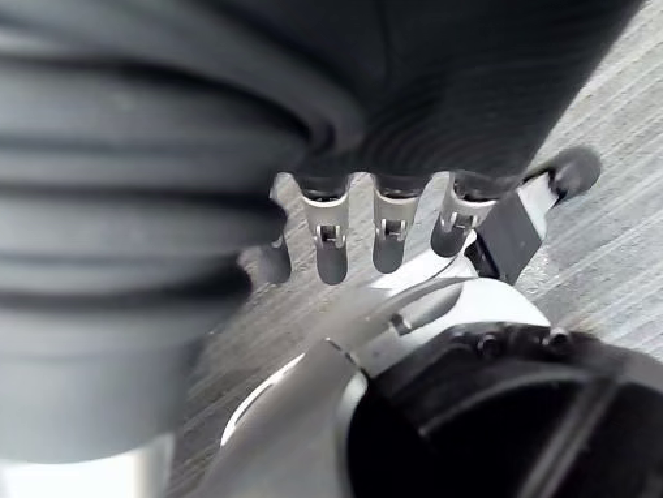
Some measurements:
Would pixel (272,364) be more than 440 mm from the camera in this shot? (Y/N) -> Y
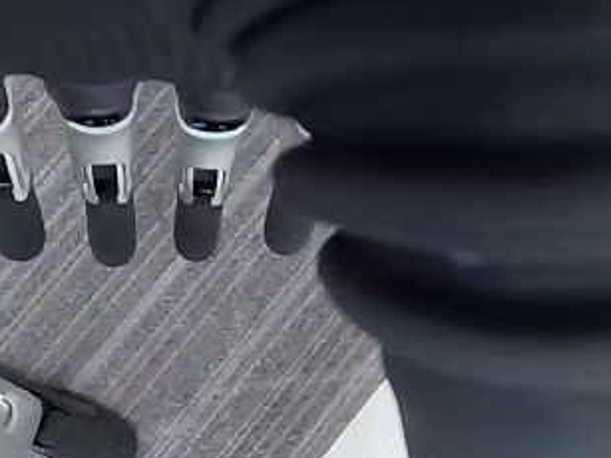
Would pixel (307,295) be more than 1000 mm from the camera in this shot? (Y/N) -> N
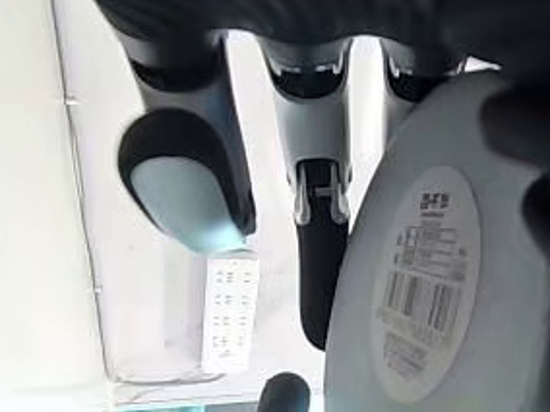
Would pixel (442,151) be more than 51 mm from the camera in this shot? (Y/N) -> Y
